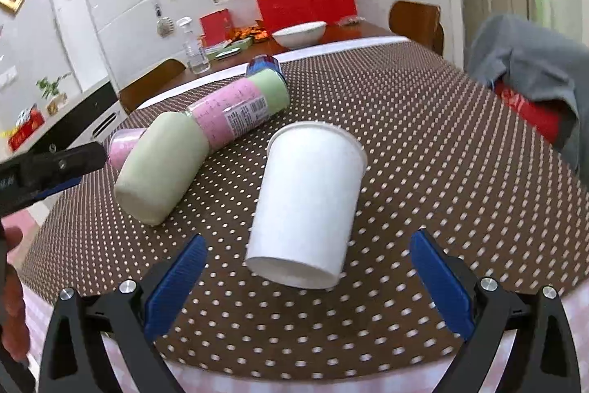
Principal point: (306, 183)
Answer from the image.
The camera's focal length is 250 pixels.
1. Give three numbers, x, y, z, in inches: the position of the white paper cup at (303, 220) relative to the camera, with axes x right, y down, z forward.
(-0.1, 1.2, 5.0)
